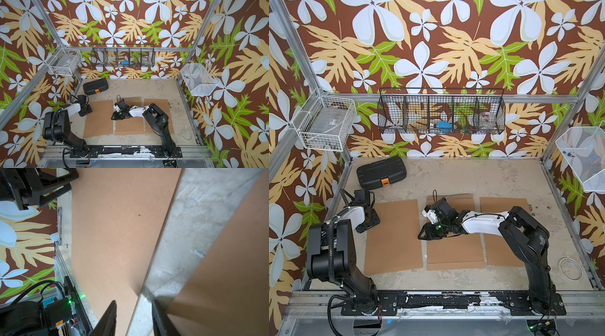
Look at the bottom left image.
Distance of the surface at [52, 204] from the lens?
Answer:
38.3 cm
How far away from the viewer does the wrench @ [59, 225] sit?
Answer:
33.1 cm
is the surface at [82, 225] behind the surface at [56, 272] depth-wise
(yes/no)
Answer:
no
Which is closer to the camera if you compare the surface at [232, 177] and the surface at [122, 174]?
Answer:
the surface at [232, 177]
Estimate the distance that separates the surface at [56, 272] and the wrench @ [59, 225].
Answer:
27.7 cm
